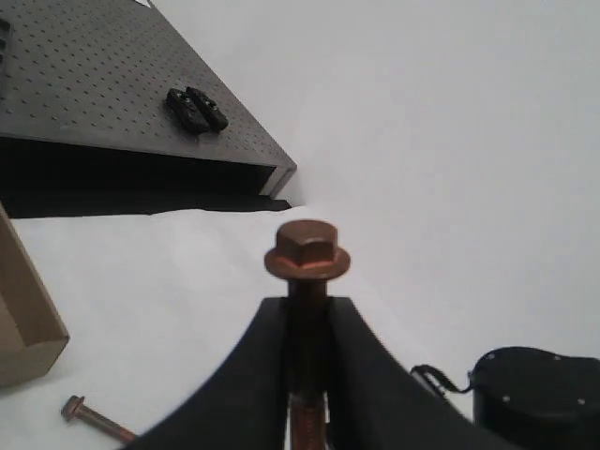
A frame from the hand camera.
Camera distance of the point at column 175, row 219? around 64.0 cm
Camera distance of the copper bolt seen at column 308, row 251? around 9.8 cm
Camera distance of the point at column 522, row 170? around 70.5 cm
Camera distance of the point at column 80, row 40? around 74.0 cm
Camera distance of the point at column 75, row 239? around 50.2 cm
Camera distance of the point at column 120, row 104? around 66.7 cm
